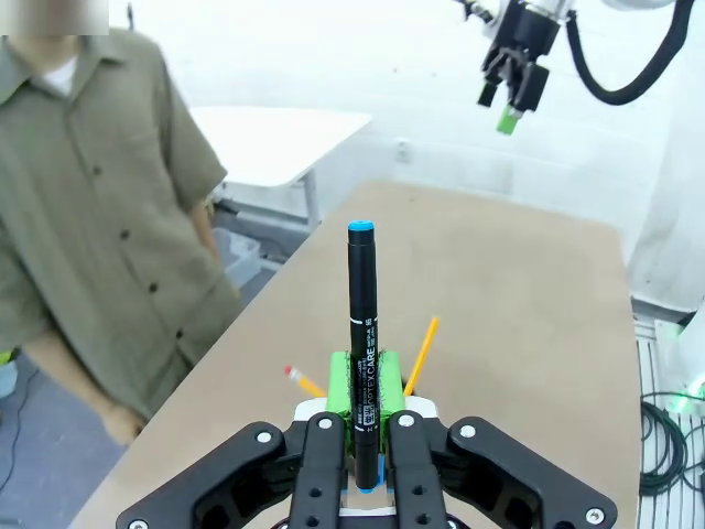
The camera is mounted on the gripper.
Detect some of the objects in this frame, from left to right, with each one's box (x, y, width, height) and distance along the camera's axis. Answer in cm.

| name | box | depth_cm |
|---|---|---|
| white table | [191, 106, 180, 125] | 110.5 |
| clear plastic bin | [213, 227, 48, 61] | 197.1 |
| yellow pencil | [285, 366, 41, 32] | 48.2 |
| white wall outlet | [395, 139, 17, 25] | 181.4 |

